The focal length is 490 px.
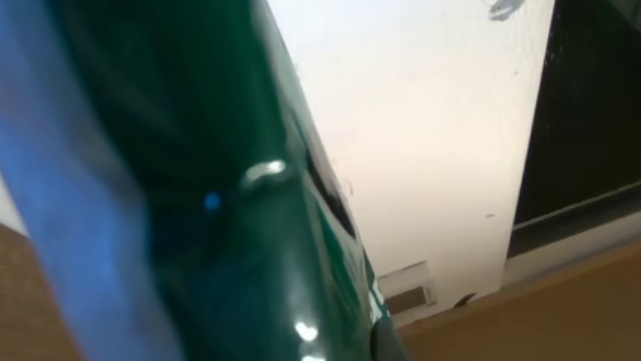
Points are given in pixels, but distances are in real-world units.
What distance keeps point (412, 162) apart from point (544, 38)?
131mm

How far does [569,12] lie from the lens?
0.30 metres

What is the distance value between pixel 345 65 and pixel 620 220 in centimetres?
59.1

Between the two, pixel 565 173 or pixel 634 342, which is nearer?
pixel 565 173

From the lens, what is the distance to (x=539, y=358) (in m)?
0.72

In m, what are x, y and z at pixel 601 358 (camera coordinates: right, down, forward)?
(0.415, 0.263, 0.703)

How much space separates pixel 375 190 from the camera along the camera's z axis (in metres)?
0.40

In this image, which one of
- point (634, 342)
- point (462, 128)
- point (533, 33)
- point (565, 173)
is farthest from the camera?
point (634, 342)

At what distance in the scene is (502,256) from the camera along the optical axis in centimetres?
63.4

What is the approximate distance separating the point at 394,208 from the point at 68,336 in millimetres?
274

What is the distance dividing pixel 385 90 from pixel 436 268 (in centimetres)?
34.6

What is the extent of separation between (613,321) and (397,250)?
438mm

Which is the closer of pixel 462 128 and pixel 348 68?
pixel 348 68

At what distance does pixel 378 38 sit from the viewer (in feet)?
0.88

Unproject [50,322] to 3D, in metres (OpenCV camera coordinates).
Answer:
(-0.183, 0.096, 0.335)

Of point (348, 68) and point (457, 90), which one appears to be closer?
point (348, 68)

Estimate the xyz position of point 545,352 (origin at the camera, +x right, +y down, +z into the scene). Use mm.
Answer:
(339, 258, 719)

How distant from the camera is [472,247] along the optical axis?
1.874 ft

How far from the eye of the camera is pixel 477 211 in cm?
49.1

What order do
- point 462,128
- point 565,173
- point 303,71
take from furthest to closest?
point 565,173 → point 462,128 → point 303,71

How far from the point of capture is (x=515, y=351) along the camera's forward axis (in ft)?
2.39

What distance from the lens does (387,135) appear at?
34.4cm

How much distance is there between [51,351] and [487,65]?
0.34m
